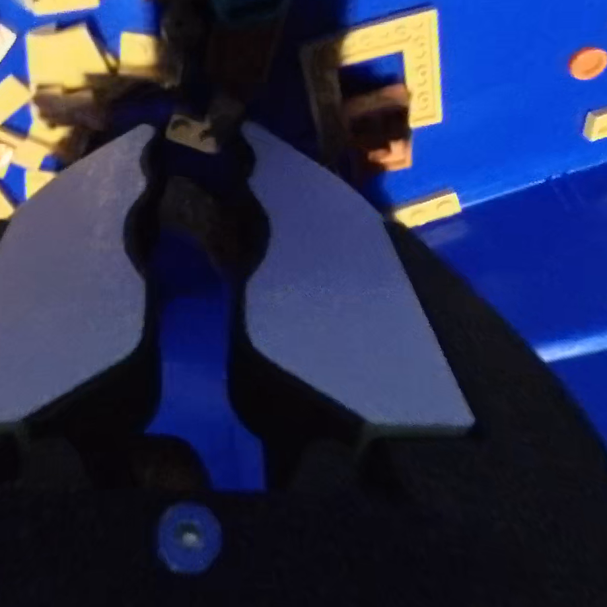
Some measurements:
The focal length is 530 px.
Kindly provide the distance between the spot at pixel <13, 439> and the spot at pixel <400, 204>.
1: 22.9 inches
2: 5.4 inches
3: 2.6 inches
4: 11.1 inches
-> 2
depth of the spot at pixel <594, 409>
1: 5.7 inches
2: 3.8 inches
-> 1
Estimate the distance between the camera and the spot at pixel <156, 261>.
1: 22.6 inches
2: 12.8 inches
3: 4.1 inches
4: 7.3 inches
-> 4
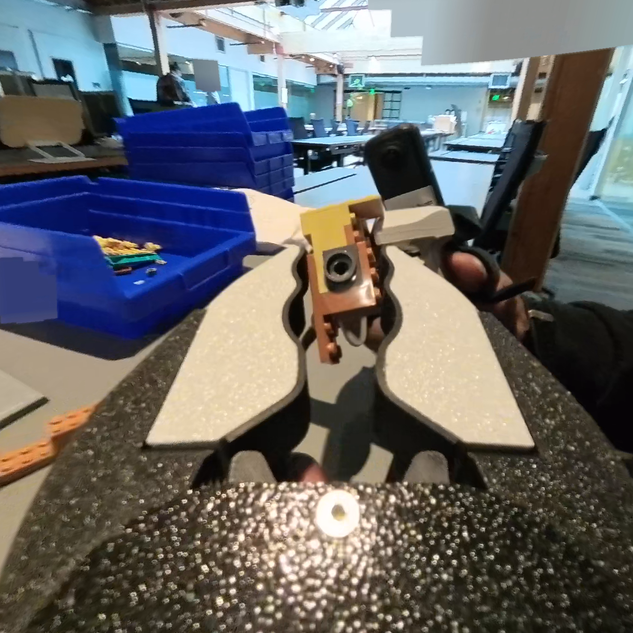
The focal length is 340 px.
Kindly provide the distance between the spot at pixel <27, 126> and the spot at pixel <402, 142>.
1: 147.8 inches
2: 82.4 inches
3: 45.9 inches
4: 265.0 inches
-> 2
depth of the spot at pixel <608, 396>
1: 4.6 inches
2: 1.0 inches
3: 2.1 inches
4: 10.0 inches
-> 4
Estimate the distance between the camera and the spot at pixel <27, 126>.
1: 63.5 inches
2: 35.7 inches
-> 1
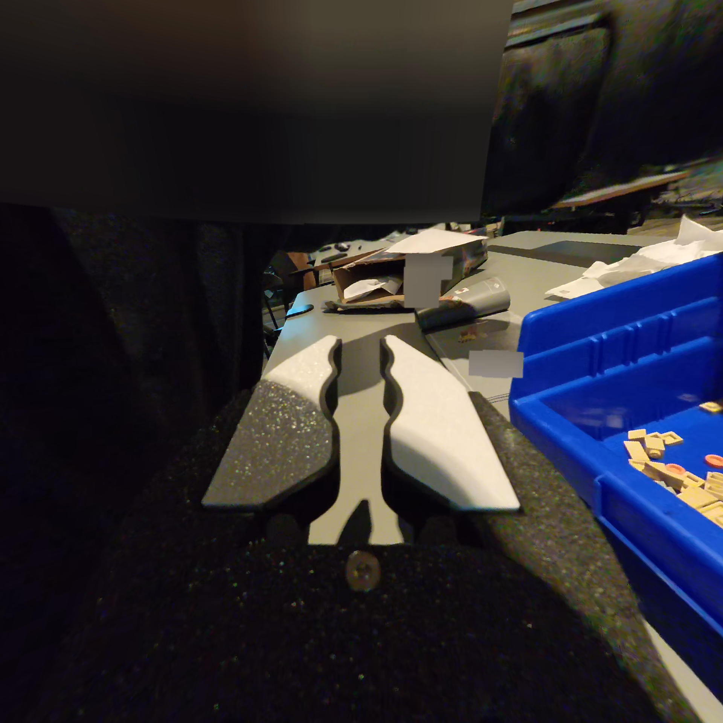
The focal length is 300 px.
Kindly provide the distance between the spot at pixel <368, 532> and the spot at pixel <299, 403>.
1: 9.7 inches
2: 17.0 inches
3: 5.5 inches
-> 3
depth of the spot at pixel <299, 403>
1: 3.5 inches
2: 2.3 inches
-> 1
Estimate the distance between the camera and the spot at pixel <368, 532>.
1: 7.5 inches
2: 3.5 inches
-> 1
